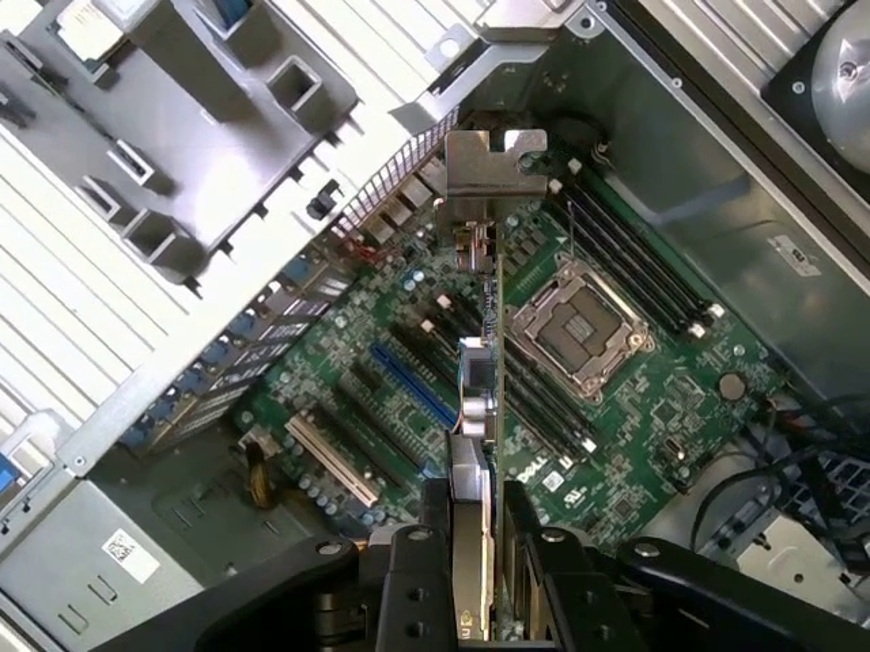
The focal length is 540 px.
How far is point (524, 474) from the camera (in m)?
0.402
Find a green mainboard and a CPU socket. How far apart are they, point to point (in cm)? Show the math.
Green mainboard: at (662, 397), depth ≈ 40.0 cm
CPU socket: at (575, 326), depth ≈ 39.6 cm
Difference across the image ≈ 8.5 cm
Depth difference = 40.0 - 39.6 = 0.4 cm
Distance = √(difference across the image² + depth difference²) = √(8.5² + 0.4²) = 8.5 cm
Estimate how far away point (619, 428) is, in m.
0.400
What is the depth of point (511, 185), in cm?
15.7
